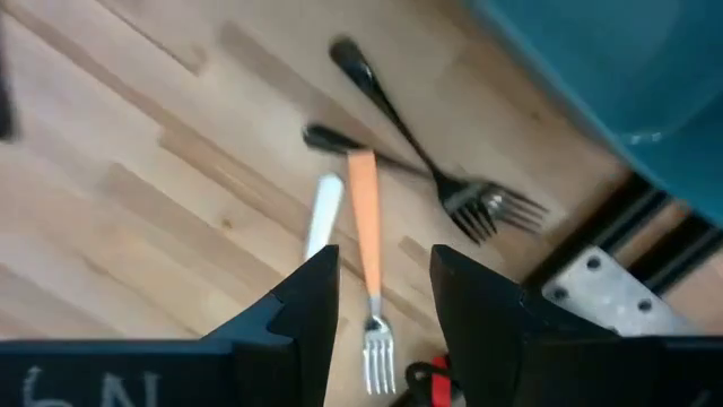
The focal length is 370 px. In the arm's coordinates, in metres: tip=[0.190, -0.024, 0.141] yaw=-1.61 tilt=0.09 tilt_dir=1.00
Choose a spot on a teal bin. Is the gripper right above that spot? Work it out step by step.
Teal bin: at (624, 55)
Spot straight below the gripper: (393, 160)
Error right in the picture ≈ 0.140 m
Error up in the picture ≈ 0.070 m
Picture right, in the arm's axes = (cos(yaw), sin(yaw)) = (cos(-1.61), sin(-1.61)) = (-0.039, -0.999)
Picture up, in the arm's axes = (-sin(yaw), cos(yaw)) = (0.999, -0.039)
Move = error right × picture right + error up × picture up = 0.140 × (-0.039, -0.999) + 0.070 × (0.999, -0.039) = (0.064, -0.143) m
Target = tip + move = (0.190, -0.024) + (0.064, -0.143) = (0.254, -0.167) m
Length of the move = √(0.064² + (-0.143)²) = 0.157 m
Lined up (within 0.02 m)? 0.157 ≥ 0.02, so no
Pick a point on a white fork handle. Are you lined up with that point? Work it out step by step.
White fork handle: at (330, 190)
Spot straight below the gripper: (393, 160)
Error right in the picture ≈ -0.044 m
Error up in the picture ≈ -0.022 m
Picture right, in the arm's axes = (cos(yaw), sin(yaw)) = (cos(-1.61), sin(-1.61)) = (-0.039, -0.999)
Picture up, in the arm's axes = (-sin(yaw), cos(yaw)) = (0.999, -0.039)
Move = error right × picture right + error up × picture up = -0.044 × (-0.039, -0.999) + (-0.022) × (0.999, -0.039) = (-0.020, 0.045) m
Target = tip + move = (0.190, -0.024) + (-0.020, 0.045) = (0.170, 0.021) m
Length of the move = √((-0.020)² + 0.045²) = 0.049 m
Lined up (within 0.02 m)? 0.049 ≥ 0.02, so no
